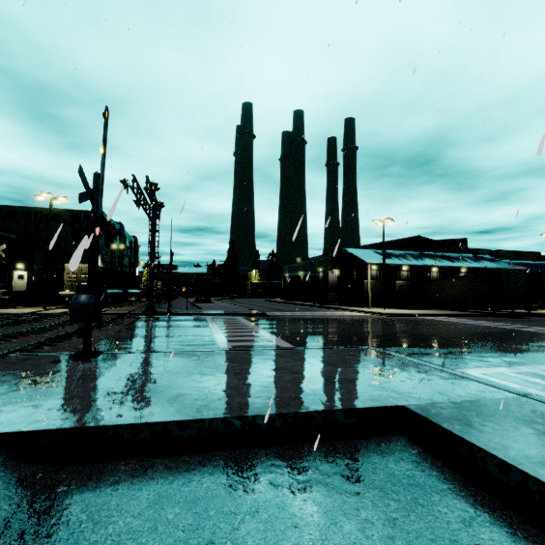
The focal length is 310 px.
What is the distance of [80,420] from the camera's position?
424 centimetres

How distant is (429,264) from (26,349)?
4122 cm

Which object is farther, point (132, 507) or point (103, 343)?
point (103, 343)

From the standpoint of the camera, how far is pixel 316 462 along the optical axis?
4.28 meters

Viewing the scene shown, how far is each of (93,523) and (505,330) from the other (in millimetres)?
22464

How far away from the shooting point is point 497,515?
3387 mm

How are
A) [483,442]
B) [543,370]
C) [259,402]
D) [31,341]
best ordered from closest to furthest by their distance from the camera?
[483,442], [259,402], [543,370], [31,341]

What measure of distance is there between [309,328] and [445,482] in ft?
47.6

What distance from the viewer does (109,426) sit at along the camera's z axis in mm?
4149

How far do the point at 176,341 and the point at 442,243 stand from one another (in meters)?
46.1

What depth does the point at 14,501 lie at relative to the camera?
3.18 m

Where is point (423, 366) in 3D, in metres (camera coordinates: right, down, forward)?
(3.84, 2.42, 8.09)

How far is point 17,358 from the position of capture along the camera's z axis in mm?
7874

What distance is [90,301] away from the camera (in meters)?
7.89

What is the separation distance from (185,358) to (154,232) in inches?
758

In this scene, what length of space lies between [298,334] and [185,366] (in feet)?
28.6

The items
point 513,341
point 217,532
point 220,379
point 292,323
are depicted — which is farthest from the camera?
point 292,323

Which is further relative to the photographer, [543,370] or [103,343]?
[103,343]

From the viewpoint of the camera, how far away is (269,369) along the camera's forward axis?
7373 mm

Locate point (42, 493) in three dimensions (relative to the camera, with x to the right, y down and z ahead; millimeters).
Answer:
(-2612, 2503, 3410)

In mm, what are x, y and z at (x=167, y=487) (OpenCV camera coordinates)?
(-1239, 2534, 3608)

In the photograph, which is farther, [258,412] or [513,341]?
[513,341]

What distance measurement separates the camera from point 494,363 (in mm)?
9884
